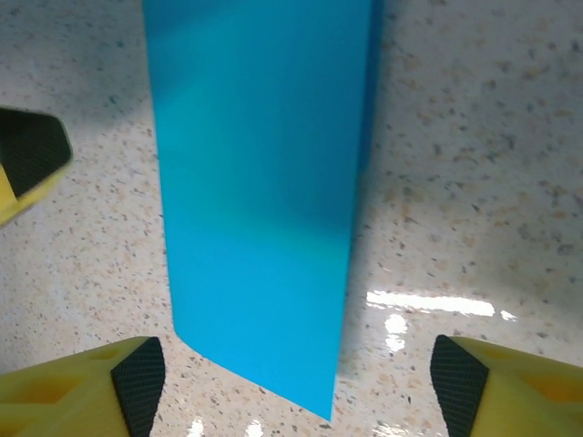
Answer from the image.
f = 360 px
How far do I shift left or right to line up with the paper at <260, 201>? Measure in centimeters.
Left 1.5 centimeters.

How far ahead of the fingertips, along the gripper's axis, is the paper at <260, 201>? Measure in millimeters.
64 millimeters.

